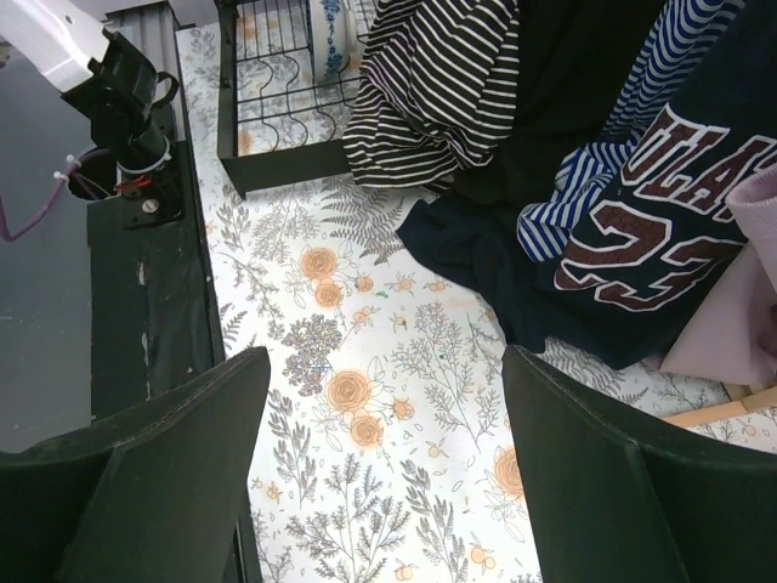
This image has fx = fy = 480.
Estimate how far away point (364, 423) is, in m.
0.443
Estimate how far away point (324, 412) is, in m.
0.448
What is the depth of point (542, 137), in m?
0.462
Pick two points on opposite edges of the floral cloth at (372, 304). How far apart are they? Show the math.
True size ≈ 25.2 cm
Endpoints: (223, 329), (464, 289)
Apparent size = √((464 - 223)² + (329 - 289)²) = 244 px
